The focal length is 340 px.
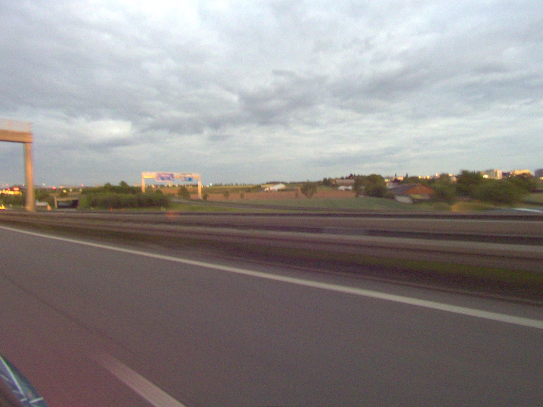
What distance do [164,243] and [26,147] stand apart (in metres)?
27.4

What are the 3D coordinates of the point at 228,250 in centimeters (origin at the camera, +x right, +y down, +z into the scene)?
(-135, 145, 1082)

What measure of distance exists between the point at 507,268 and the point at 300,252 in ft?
17.1

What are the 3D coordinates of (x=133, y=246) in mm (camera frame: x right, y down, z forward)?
(-5378, 1626, 13329)

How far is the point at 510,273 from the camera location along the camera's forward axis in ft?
19.9

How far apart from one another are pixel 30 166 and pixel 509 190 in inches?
3611

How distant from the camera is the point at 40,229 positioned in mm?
25475

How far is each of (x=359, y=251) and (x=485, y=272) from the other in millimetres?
2253

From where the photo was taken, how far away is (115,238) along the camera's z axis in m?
15.8

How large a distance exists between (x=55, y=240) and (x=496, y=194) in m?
87.2

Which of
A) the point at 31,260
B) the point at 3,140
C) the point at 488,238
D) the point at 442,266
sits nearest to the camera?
the point at 442,266

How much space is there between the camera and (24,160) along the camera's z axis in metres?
33.0

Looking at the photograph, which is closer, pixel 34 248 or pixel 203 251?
pixel 203 251

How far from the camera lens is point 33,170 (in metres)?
33.3

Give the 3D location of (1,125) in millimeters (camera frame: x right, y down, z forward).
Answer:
(-24390, -6880, 31049)

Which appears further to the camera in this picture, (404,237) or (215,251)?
(215,251)

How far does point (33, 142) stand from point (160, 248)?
27.9m

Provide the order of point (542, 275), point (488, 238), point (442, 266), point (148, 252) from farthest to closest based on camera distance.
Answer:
point (148, 252)
point (488, 238)
point (442, 266)
point (542, 275)

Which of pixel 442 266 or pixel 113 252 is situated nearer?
pixel 442 266

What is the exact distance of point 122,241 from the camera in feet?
48.6

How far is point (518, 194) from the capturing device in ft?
253

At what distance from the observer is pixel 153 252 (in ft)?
38.7

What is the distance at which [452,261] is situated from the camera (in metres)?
5.68
